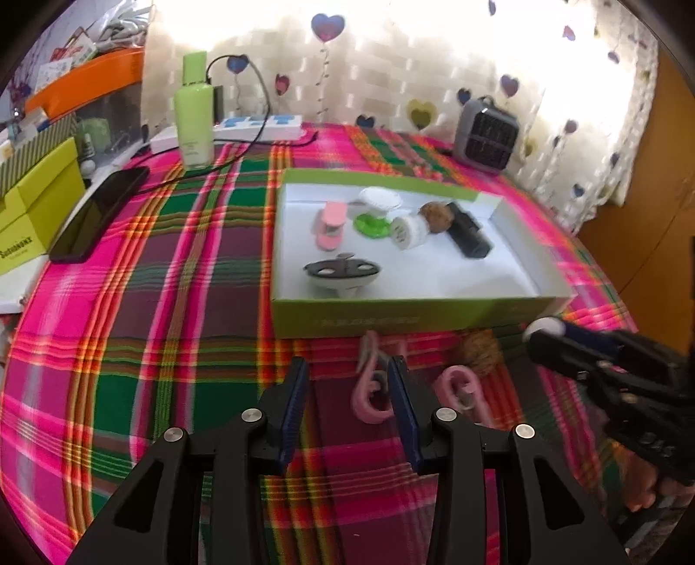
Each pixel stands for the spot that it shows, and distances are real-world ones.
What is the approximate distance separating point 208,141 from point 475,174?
0.417 metres

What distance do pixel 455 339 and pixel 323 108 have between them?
0.504 m

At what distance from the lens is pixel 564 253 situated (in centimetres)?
28.5

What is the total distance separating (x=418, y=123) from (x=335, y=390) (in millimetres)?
592

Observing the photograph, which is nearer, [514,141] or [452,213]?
[452,213]

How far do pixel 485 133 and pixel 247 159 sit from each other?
0.379 meters

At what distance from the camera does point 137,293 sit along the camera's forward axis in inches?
5.87

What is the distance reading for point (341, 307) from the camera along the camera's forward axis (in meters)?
0.130

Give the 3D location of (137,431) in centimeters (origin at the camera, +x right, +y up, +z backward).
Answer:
(-11.2, -7.3, -9.6)

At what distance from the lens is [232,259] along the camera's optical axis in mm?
182

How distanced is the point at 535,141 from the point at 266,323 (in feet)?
2.648

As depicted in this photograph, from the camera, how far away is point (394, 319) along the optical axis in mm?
145

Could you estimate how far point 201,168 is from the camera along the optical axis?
269mm

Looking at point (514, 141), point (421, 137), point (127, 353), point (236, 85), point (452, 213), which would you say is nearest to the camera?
point (127, 353)

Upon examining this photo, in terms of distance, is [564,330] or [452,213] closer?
[564,330]

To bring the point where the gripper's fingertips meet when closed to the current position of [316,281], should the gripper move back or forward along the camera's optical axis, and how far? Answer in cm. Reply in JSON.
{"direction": "forward", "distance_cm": 2.3}

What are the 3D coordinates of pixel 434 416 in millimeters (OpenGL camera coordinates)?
(27, -37, -73)

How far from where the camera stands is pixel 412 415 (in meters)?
0.077

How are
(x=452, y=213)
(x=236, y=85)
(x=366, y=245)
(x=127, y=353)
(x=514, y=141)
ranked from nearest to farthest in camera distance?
(x=127, y=353) < (x=366, y=245) < (x=452, y=213) < (x=514, y=141) < (x=236, y=85)

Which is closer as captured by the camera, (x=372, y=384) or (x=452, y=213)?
(x=372, y=384)

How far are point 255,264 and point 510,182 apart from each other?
19.65 inches

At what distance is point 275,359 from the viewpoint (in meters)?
0.140

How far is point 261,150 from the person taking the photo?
12.43 inches

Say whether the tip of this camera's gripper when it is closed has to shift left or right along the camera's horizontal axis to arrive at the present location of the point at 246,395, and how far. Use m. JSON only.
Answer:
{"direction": "left", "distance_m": 0.052}

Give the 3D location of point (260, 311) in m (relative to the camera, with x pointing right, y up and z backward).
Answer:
(-0.053, -0.010, -0.158)

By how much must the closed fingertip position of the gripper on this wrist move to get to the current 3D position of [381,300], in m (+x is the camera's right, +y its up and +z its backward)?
(0.017, 0.032, 0.000)

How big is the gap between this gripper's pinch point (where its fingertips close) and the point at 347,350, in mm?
21
